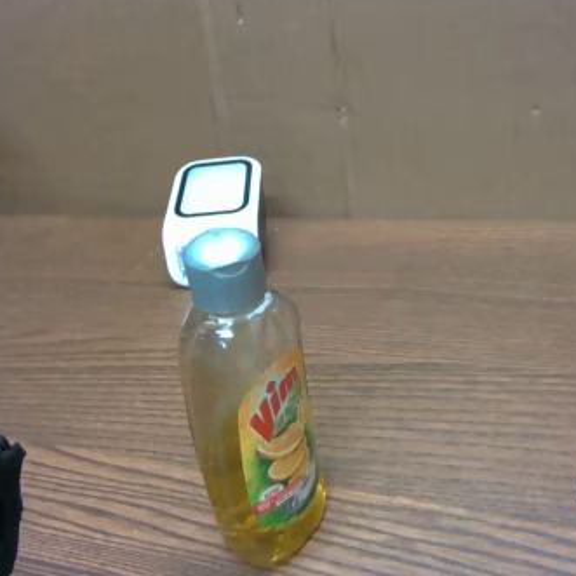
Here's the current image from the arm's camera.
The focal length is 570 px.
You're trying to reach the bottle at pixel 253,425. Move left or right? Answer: Left.
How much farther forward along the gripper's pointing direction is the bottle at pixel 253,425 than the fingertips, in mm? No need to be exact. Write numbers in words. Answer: One hundred eleven millimetres.
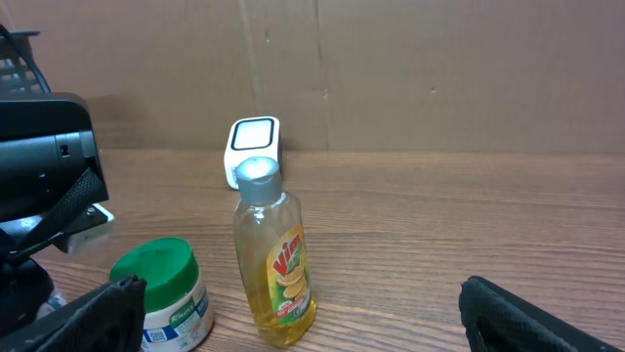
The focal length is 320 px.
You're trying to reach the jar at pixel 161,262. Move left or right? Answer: Left.
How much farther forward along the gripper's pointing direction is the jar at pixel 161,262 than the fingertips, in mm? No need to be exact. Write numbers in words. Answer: One hundred twenty-nine millimetres.
